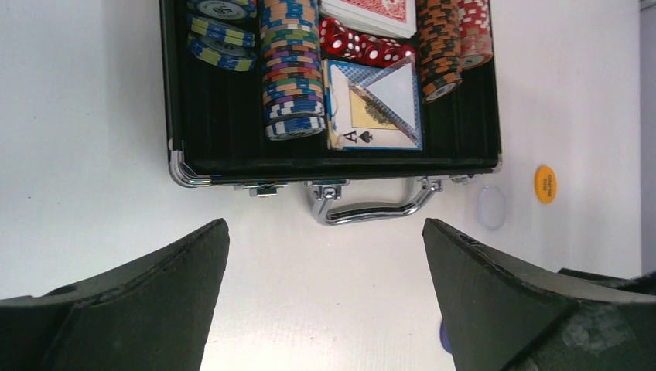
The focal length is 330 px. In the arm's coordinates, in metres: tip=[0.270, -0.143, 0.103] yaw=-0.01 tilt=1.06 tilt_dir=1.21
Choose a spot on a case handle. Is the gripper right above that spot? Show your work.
Case handle: at (356, 212)
Going straight down, the gripper lands at: (253, 222)
Offset right in the image ≈ 0.084 m
Offset up in the image ≈ 0.006 m
Image right, in the arm's axes = (cos(yaw), sin(yaw)) = (cos(-0.01), sin(-0.01)) = (1.000, -0.010)
Image up, in the arm's axes = (-sin(yaw), cos(yaw)) = (0.010, 1.000)
Move = offset right · image right + offset up · image up = 0.084 · (1.000, -0.010) + 0.006 · (0.010, 1.000) = (0.084, 0.005) m
New position = tip + move = (0.270, -0.143) + (0.084, 0.005) = (0.354, -0.138) m
Distance to move = √(0.084² + 0.005²) = 0.084 m
Lined up (within 0.02 m)? 0.084 ≥ 0.02, so no
